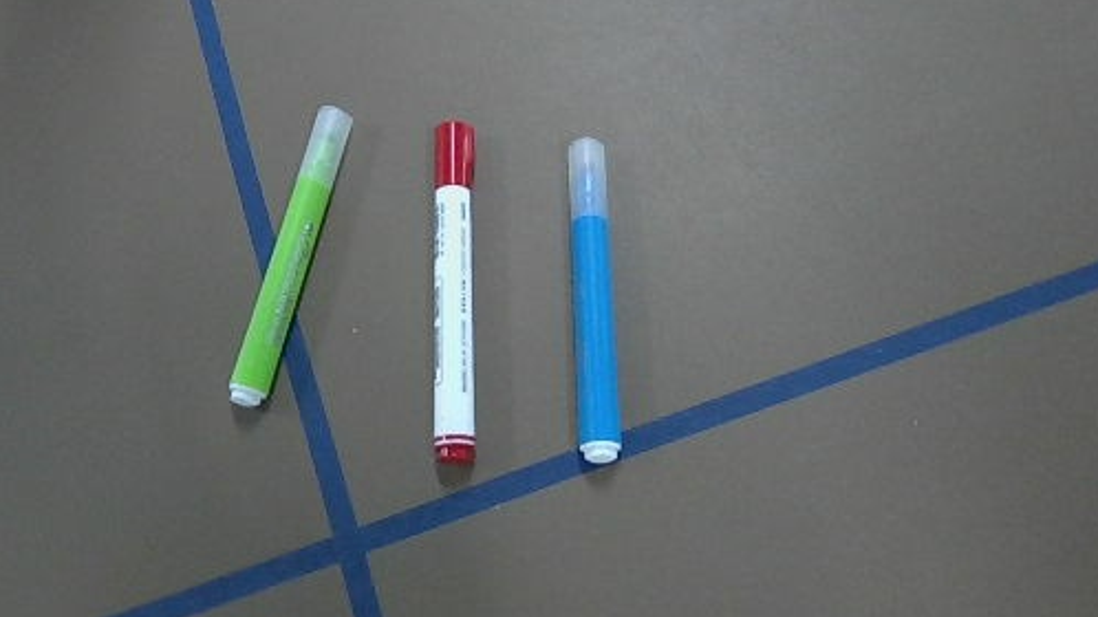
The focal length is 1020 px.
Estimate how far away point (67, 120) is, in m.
0.471
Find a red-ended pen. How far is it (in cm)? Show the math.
Position in the image: (450, 291)
Edge pixels: (454, 122), (454, 466)
Span in the image = 466 − 122 = 344 px
True span ≈ 14.5 cm
Distance = focal length × true span / span in the image = 1020 × 14.5 / 344 = 43.0 cm
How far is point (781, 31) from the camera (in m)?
0.444
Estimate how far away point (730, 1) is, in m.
0.453
